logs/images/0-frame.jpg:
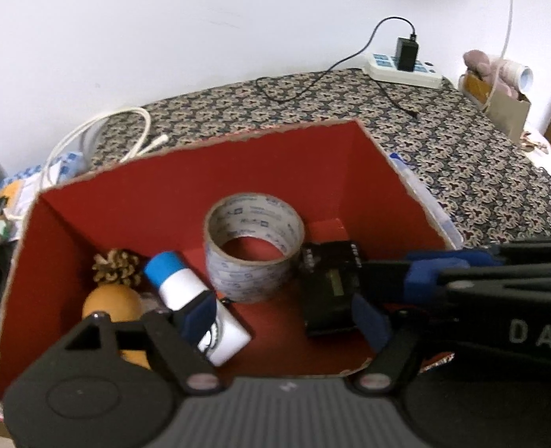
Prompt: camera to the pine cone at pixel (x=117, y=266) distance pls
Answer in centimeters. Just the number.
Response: 24.4

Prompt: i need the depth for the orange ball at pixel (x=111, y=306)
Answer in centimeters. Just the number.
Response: 19.0

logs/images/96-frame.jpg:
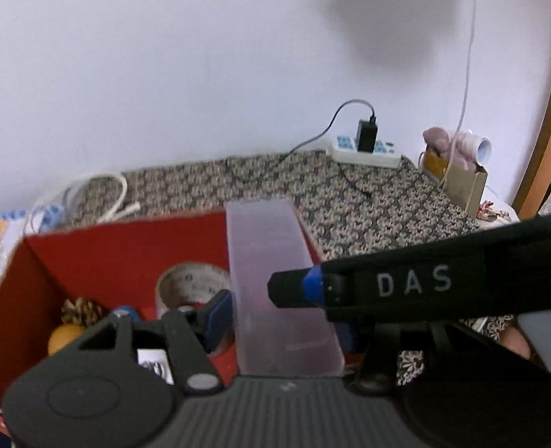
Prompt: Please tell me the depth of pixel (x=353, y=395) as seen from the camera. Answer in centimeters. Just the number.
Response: 5.5

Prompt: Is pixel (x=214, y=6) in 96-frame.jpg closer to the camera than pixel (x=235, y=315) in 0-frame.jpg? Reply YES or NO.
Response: NO

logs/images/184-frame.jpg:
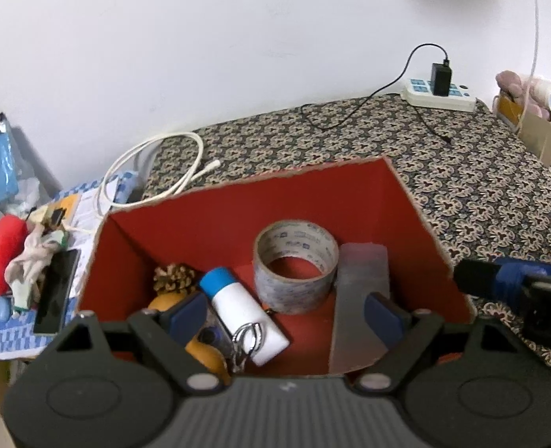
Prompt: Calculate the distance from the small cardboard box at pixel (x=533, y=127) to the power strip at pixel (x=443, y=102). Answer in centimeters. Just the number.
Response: 21.5

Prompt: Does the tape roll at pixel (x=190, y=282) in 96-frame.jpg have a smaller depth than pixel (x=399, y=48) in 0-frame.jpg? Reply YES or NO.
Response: YES

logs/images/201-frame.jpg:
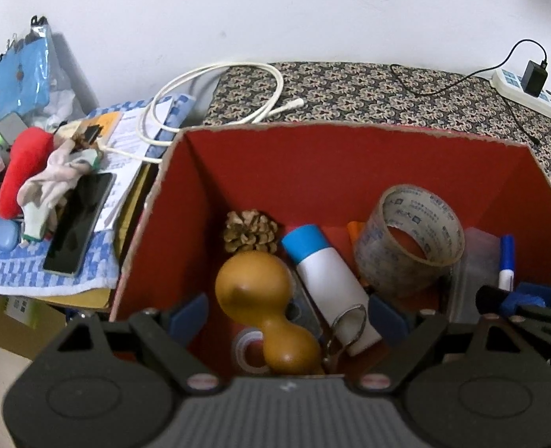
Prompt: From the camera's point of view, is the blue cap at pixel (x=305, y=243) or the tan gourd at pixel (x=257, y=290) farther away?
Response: blue cap

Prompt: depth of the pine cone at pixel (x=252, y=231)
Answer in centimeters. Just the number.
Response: 24.8

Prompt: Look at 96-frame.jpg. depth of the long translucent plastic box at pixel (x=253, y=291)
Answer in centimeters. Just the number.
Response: 14.2

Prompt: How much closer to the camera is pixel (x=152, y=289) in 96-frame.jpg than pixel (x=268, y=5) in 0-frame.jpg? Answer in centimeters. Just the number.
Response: 14.4

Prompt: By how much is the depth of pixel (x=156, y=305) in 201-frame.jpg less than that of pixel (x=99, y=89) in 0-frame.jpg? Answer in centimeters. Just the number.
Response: 30.9

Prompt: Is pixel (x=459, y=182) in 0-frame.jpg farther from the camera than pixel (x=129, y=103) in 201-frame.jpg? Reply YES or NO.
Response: NO

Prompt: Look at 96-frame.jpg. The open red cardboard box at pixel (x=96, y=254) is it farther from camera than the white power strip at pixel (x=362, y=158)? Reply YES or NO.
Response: NO

